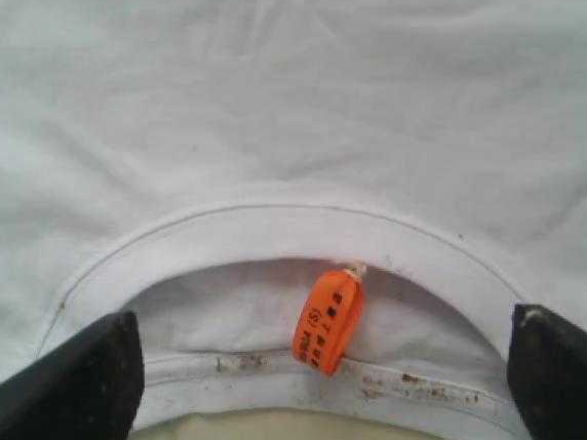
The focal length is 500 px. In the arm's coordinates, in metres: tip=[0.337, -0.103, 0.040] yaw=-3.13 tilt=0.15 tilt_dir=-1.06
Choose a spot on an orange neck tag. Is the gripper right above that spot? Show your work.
Orange neck tag: pixel (327, 320)
Spot straight below the gripper: (331, 291)
Offset right in the picture: about -0.001 m
Offset up in the picture: about -0.009 m
Picture right, in the arm's axes = (cos(yaw), sin(yaw)) = (cos(-3.13), sin(-3.13)) = (-1.000, -0.012)
Picture up, in the arm's axes = (-sin(yaw), cos(yaw)) = (0.012, -1.000)
Move = offset right * picture right + offset up * picture up = -0.001 * (-1.000, -0.012) + (-0.009) * (0.012, -1.000) = (0.001, 0.009) m
New position = tip + move = (0.337, -0.103) + (0.001, 0.009) = (0.338, -0.094) m
Length of the move = sqrt(0.001^2 + 0.009^2) = 0.009 m
Lined up (within 0.02 m)? 0.009 < 0.02, so yes
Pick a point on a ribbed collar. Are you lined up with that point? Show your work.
Ribbed collar: pixel (301, 229)
Spot straight below the gripper: (331, 291)
Offset right in the picture: about -0.011 m
Offset up in the picture: about 0.014 m
Picture right, in the arm's axes = (cos(yaw), sin(yaw)) = (cos(-3.13), sin(-3.13)) = (-1.000, -0.012)
Picture up, in the arm's axes = (-sin(yaw), cos(yaw)) = (0.012, -1.000)
Move = offset right * picture right + offset up * picture up = -0.011 * (-1.000, -0.012) + 0.014 * (0.012, -1.000) = (0.011, -0.014) m
New position = tip + move = (0.337, -0.103) + (0.011, -0.014) = (0.348, -0.117) m
Length of the move = sqrt(0.011^2 + (-0.014)^2) = 0.018 m
Lined up (within 0.02 m)? 0.018 < 0.02, so yes
